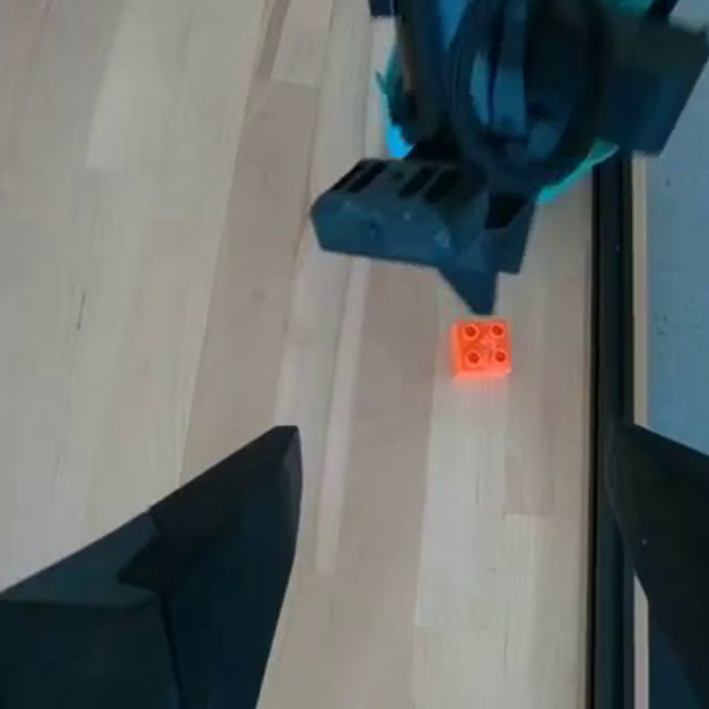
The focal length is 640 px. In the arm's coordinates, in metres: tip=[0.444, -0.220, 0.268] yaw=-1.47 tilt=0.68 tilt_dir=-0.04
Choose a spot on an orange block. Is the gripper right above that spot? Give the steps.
Orange block: at (477, 335)
Going straight down, the gripper lands at: (363, 528)
Error right in the picture ≈ 0.065 m
Error up in the picture ≈ 0.113 m
Picture right, in the arm's axes = (cos(yaw), sin(yaw)) = (cos(-1.47), sin(-1.47)) = (0.101, -0.995)
Picture up, in the arm's axes = (-sin(yaw), cos(yaw)) = (0.995, 0.101)
Move = error right × picture right + error up × picture up = 0.065 × (0.101, -0.995) + 0.113 × (0.995, 0.101) = (0.119, -0.053) m
Goal = tip + move = (0.444, -0.220) + (0.119, -0.053) = (0.563, -0.273) m
Distance to move = √(0.119² + (-0.053)²) = 0.130 m
Lined up (within 0.02 m)? 0.130 ≥ 0.02, so no
